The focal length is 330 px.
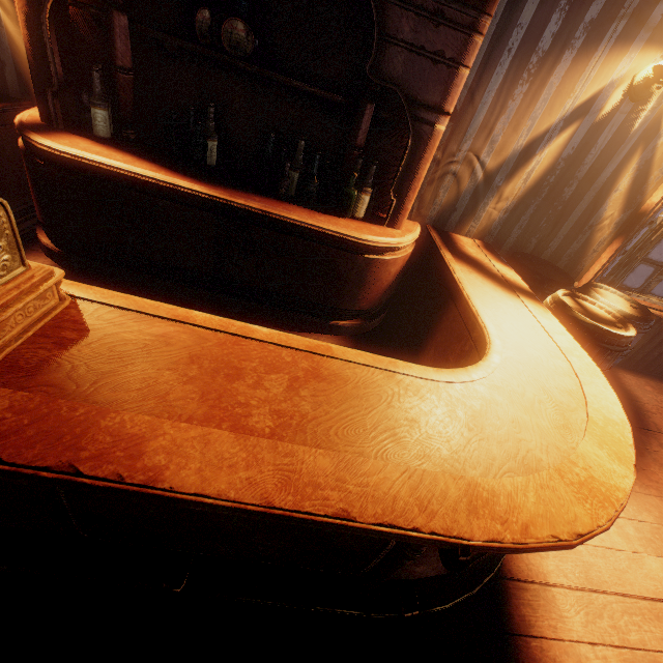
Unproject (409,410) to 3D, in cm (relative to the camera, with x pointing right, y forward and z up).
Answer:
(30, 127, -30)

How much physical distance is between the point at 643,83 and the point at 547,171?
0.80m

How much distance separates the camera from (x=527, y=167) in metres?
3.00

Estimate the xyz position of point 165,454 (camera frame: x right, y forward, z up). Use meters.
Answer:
(-0.44, 0.88, -0.33)

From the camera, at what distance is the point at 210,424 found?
3.27 ft

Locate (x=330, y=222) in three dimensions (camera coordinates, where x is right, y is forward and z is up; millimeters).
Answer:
(-4, 2646, 873)

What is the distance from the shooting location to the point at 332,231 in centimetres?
257

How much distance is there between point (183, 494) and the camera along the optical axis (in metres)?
0.82

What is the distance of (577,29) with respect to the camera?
2439 mm

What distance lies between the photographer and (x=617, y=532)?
231cm

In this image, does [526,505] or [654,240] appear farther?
[654,240]

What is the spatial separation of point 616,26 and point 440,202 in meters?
1.62

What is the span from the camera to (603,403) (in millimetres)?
1685

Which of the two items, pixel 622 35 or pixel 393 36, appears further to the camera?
pixel 622 35

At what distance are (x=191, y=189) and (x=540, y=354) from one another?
8.40 ft

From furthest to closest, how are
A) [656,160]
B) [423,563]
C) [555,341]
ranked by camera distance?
1. [656,160]
2. [555,341]
3. [423,563]

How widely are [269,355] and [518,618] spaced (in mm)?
1898

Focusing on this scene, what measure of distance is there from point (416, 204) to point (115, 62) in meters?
2.60

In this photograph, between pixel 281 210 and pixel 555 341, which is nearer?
pixel 555 341

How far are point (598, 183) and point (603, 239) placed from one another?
2.02 ft

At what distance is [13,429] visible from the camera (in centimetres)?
83

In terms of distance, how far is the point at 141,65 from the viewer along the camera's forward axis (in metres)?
2.60

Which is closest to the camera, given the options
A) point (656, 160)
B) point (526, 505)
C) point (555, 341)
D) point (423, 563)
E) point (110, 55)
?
point (526, 505)
